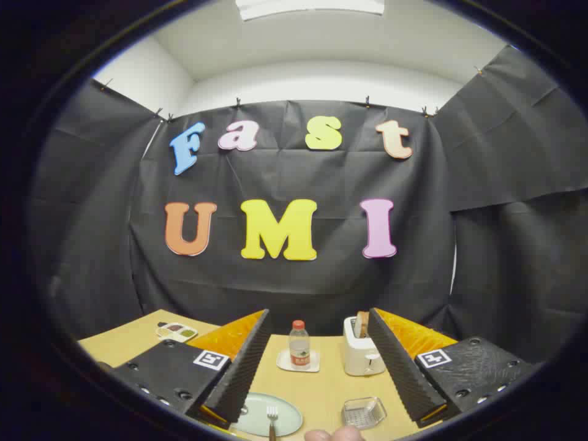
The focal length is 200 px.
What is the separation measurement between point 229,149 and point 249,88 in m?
0.620

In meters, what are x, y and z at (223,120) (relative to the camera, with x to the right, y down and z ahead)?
(-0.442, -0.673, 0.970)

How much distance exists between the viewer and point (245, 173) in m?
0.906

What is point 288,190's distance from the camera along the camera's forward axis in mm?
883

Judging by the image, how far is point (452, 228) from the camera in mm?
718

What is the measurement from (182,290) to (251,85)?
151.6 centimetres

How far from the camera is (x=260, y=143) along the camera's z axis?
927 millimetres

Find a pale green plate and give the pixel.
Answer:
(285, 411)

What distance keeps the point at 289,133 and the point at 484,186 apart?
0.969 m

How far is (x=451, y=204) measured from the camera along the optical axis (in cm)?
74.8

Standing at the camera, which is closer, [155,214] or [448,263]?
[448,263]

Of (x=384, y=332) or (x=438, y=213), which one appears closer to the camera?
(x=384, y=332)

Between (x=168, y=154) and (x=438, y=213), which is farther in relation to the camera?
(x=168, y=154)

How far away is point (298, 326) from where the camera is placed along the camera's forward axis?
428 millimetres

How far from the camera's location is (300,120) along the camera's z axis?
3.052 ft

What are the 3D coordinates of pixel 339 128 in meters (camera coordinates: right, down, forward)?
(0.218, -0.556, 0.907)

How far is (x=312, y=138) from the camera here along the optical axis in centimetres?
91.0

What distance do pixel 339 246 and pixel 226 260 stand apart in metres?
0.513
